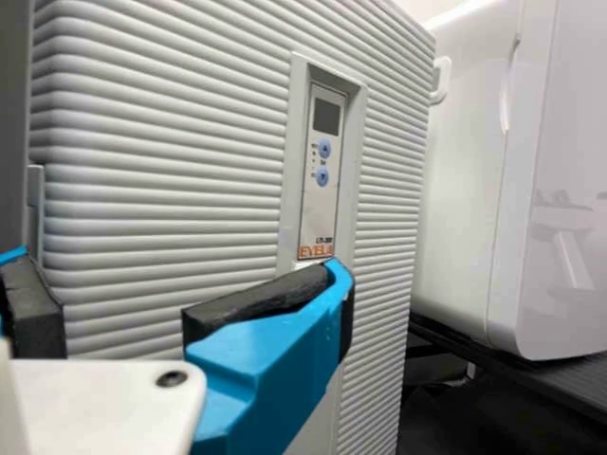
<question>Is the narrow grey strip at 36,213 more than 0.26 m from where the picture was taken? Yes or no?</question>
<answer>No</answer>
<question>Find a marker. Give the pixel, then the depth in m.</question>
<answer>This image doesn't seem to have a marker in it.</answer>
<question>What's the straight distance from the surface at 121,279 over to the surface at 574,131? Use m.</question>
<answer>Best guess: 0.421 m.</answer>
